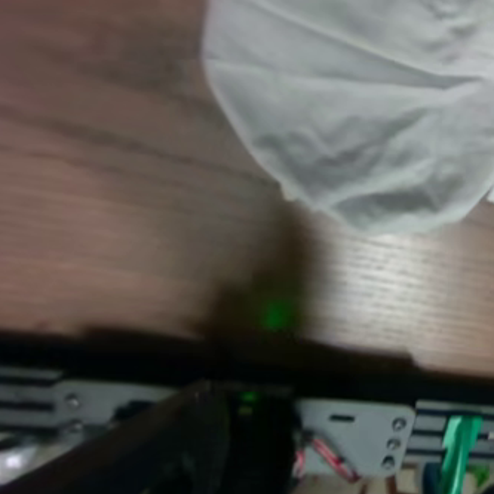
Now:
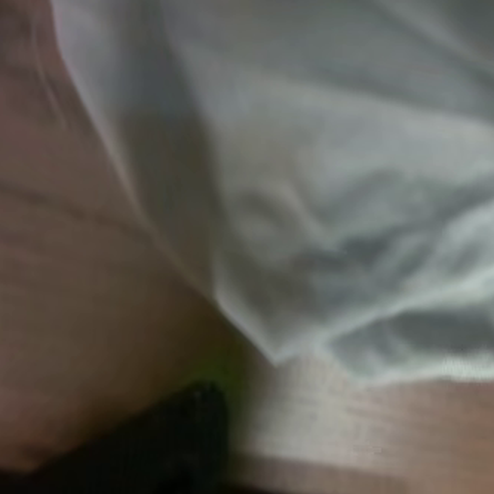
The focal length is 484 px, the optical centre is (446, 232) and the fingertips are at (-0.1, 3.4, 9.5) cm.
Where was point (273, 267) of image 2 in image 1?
[306, 166]
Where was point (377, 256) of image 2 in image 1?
[355, 158]
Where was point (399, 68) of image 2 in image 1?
[350, 64]
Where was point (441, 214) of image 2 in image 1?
[385, 135]
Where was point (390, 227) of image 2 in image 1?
[360, 144]
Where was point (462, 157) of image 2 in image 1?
[390, 105]
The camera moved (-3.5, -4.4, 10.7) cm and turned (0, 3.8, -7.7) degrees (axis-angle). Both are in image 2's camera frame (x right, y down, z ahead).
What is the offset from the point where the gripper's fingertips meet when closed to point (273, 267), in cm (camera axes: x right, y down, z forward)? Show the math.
Match in image 1: (306, 166)
Lens distortion: small
Without the rotation = (306, 166) rotated by (0, -3.8, 7.7) degrees = (281, 144)
Disparity in y = 144 - 267 = -123 px
Pixels from centre = 144 - 232 = -88 px
Depth = (focal length * move down - pixels from centre * move ahead) / disparity = (484 * (-4.4) - (-88) * 10.7) / (-123) = (-2129.6 - (-941.6)) / (-123) = -1188 / (-123) = 9.7 cm
Right of the camera = (x - centre x) * depth / focal length = (273 - 446) * 9.7 / 484 = -3.5 cm
Down from the camera = (y - centre y) * depth / focal length = (267 - 232) * 9.7 / 484 = 0.7 cm
Offset = (right, down, depth) - fingertips = (-3.5, 0.7, 9.7) - (-0.1, 3.4, 9.5) = (-3.4, -2.7, 0.2) cm
Would the fingertips close on that exact spot? no
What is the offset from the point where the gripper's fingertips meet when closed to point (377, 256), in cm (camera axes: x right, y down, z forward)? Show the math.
Match in image 1: (355, 158)
Lens distortion: small
Without the rotation = (355, 158) rotated by (0, -3.8, 7.7) degrees = (332, 143)
Disparity in y = 143 - 256 = -113 px
Pixels from centre = 143 - 232 = -89 px
Depth = (focal length * move down - pixels from centre * move ahead) / disparity = (484 * (-4.4) - (-89) * 10.7) / (-113) = (-2129.6 - (-952.3)) / (-113) = -1177.3 / (-113) = 10.4 cm
Right of the camera = (x - centre x) * depth / focal length = (377 - 446) * 10.4 / 484 = -1.5 cm
Down from the camera = (y - centre y) * depth / focal length = (256 - 232) * 10.4 / 484 = 0.5 cm
Offset = (right, down, depth) - fingertips = (-1.5, 0.5, 10.4) - (-0.1, 3.4, 9.5) = (-1.4, -2.9, 0.9) cm
Would the fingertips close on that exact spot? no
